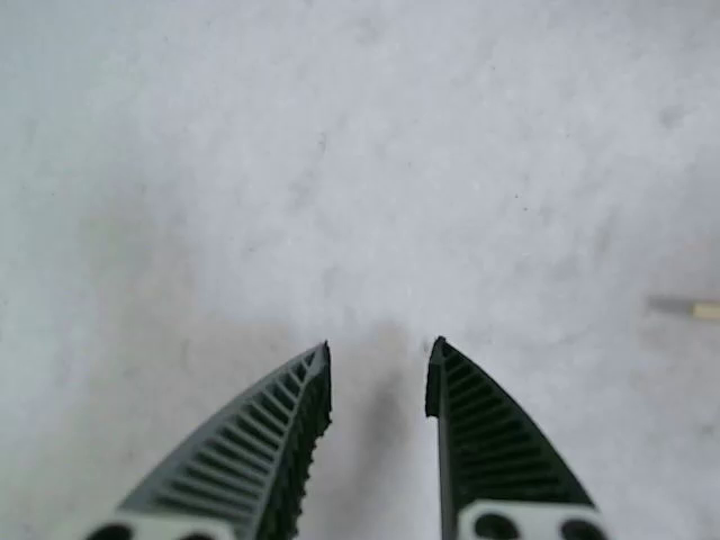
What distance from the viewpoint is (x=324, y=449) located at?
13.8 cm

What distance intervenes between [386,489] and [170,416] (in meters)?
0.07

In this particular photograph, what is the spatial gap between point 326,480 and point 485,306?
0.06m

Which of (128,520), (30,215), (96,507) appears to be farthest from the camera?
(30,215)

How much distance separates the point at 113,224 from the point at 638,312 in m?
0.16

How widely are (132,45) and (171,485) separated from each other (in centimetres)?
16.5

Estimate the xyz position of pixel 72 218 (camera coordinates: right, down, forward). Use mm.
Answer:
(-97, -18, 172)

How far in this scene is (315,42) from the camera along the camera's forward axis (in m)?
0.17

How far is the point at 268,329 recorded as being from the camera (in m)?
0.15

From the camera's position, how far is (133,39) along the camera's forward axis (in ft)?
0.61

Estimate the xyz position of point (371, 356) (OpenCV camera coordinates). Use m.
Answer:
(0.003, 0.024, 0.141)

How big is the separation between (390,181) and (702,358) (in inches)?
3.68

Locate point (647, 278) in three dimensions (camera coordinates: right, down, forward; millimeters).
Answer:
(75, 2, 133)

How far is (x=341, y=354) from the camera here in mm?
143

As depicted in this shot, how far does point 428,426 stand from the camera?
5.28 inches

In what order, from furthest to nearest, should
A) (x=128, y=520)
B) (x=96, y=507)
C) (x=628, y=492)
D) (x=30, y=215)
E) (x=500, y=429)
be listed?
(x=30, y=215), (x=96, y=507), (x=628, y=492), (x=500, y=429), (x=128, y=520)

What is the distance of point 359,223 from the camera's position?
0.497 ft

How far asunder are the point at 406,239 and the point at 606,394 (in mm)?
66

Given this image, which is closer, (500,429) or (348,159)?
(500,429)

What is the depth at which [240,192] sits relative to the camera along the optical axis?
0.531ft

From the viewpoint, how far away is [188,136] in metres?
0.17

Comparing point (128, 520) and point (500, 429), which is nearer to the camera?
point (128, 520)
